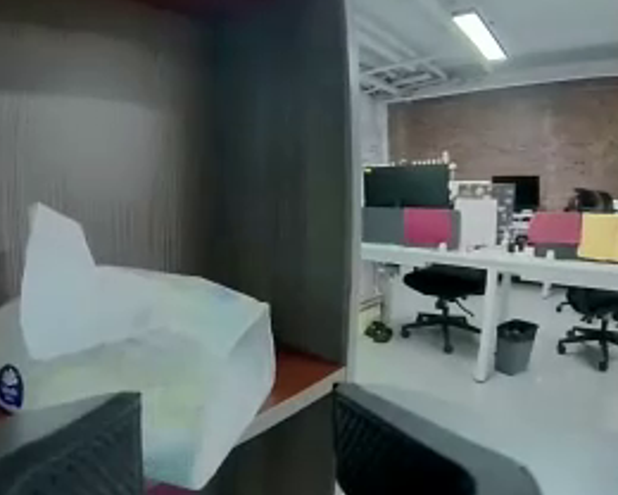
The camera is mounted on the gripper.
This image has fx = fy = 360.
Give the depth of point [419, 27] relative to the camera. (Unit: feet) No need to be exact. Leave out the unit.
10
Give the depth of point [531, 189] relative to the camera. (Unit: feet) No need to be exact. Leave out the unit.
14
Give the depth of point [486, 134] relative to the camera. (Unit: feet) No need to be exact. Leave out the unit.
14
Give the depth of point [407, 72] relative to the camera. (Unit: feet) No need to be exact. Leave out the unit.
14
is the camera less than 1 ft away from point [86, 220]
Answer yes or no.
Yes
